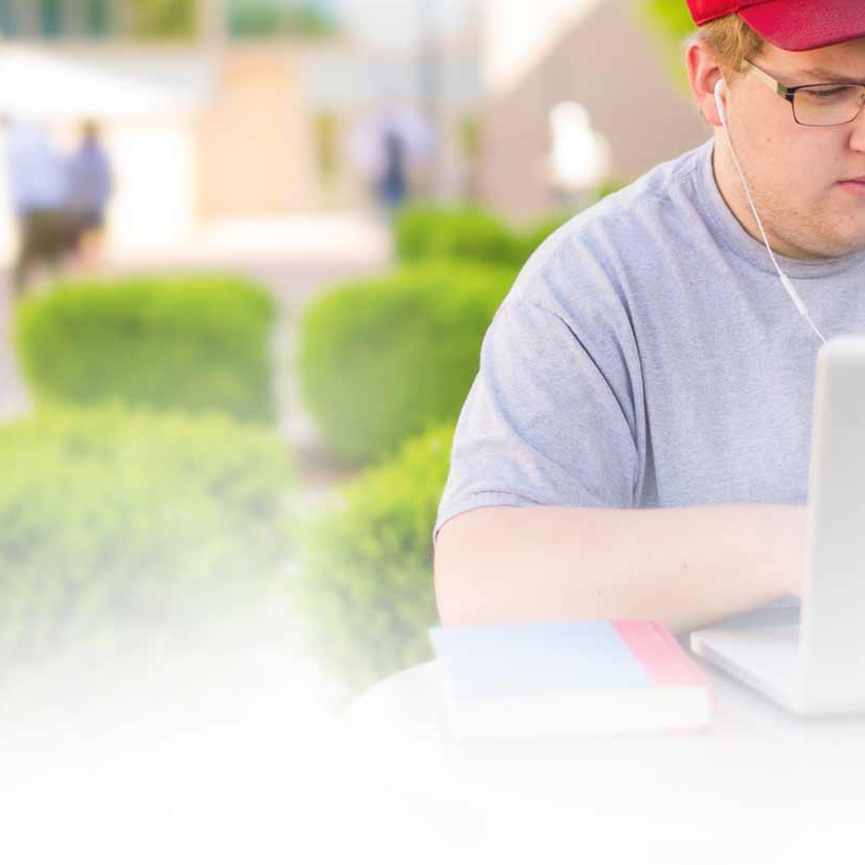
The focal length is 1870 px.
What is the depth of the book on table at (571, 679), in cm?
156.6
